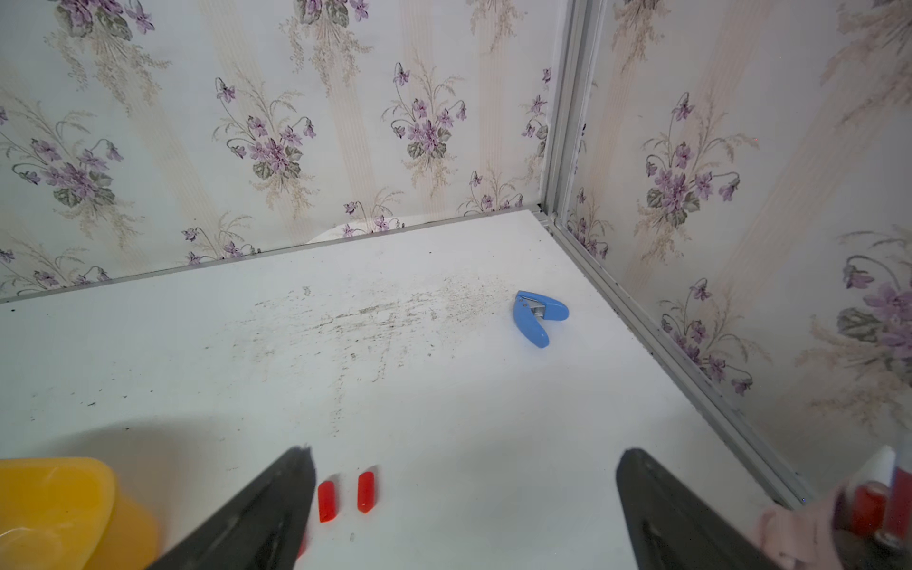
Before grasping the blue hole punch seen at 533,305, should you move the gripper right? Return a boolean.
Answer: true
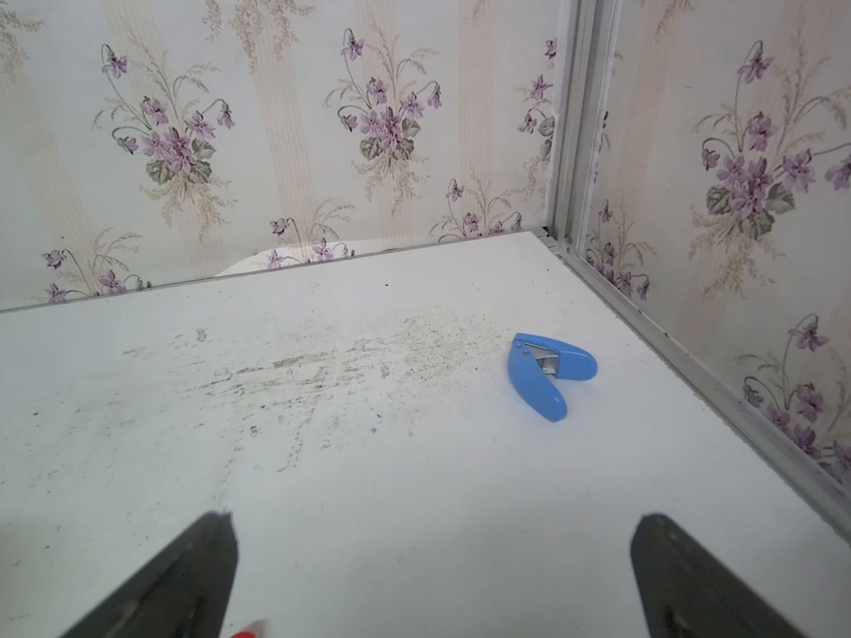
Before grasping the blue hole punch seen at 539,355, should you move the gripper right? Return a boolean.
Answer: true
